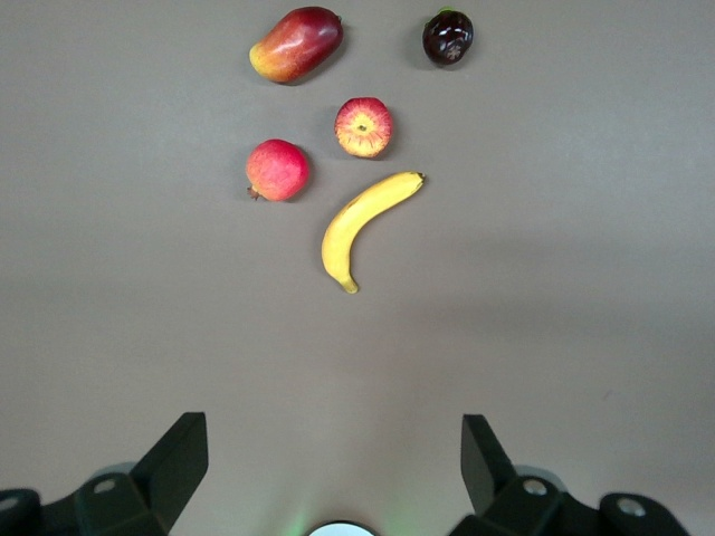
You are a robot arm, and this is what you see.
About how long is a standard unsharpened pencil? A standard unsharpened pencil is about 19 centimetres long.
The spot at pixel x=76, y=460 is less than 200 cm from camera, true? Yes.
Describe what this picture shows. Several pieces of produce, including a yellow banana, a mango and a dark eggplant-like item, lie on a plain grey surface in front of two black gripper fingers.
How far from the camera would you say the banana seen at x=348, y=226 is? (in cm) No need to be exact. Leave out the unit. 58
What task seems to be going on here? A gripper seems to be about to pick up one of the items laid out on the surface.
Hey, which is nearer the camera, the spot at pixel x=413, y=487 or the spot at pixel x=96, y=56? spot at pixel x=96, y=56
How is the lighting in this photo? Soft and fairly even
